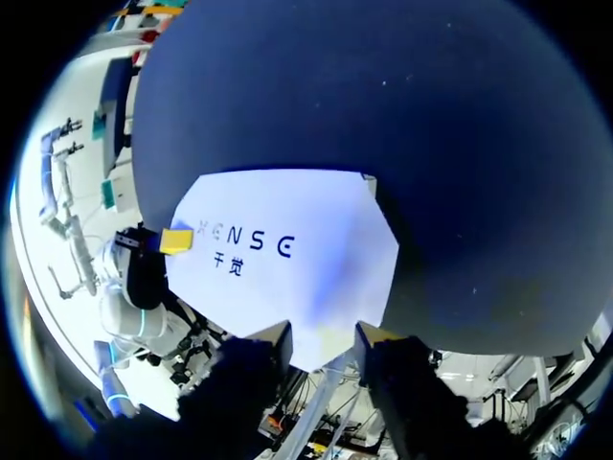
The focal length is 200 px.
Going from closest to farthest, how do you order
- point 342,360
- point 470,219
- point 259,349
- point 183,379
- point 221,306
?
point 259,349 < point 470,219 < point 221,306 < point 342,360 < point 183,379

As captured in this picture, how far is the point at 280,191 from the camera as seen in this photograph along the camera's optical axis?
16.1 centimetres

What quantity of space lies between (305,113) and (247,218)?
0.112m

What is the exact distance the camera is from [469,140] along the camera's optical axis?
0.360ft

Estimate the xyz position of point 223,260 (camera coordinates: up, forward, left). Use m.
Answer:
(-0.014, 0.170, 0.089)

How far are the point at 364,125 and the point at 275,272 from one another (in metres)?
0.140

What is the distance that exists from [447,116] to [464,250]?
11.6 centimetres

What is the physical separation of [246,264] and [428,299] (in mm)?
179

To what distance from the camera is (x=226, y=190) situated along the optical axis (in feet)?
0.622

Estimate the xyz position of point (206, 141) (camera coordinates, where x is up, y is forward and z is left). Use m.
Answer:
(0.147, 0.222, 0.161)

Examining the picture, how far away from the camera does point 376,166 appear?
0.506 ft

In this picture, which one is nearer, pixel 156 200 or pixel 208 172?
pixel 208 172

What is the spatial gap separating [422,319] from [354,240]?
138 millimetres

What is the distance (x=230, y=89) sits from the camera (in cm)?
17.5

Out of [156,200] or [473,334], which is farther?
[156,200]

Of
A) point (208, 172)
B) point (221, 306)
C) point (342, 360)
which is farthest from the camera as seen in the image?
point (342, 360)

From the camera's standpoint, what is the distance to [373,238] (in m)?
0.136

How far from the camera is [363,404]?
5.200 feet

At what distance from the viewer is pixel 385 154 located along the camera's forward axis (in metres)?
0.147

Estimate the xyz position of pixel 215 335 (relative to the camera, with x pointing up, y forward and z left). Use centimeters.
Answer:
(-131.9, 243.0, 151.9)

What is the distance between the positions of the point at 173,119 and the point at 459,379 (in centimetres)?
216.7

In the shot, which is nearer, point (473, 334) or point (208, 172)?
point (473, 334)

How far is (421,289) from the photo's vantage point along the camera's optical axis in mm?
180
